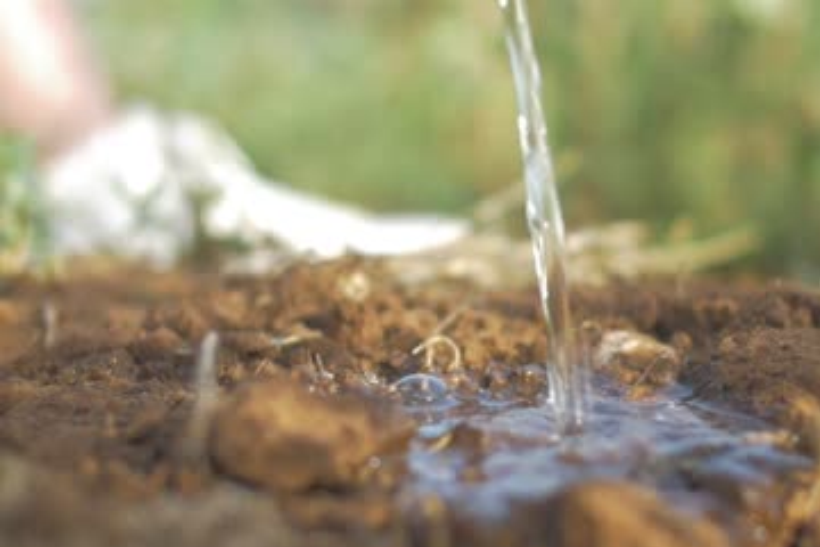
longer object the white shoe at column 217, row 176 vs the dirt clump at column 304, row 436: white shoe
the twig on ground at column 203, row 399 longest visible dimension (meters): 0.037
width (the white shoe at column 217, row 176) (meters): 0.081
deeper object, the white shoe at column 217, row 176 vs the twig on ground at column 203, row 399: white shoe
